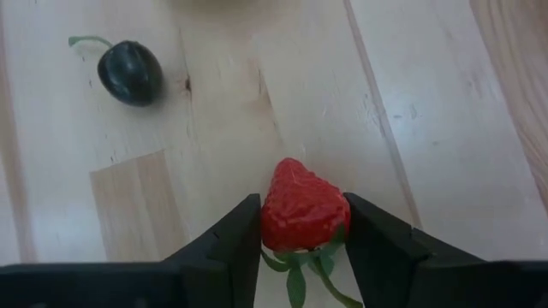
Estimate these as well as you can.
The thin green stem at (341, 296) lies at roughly 11 centimetres from the camera.
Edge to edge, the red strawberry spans 3 centimetres.
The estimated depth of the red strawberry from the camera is 8 centimetres.
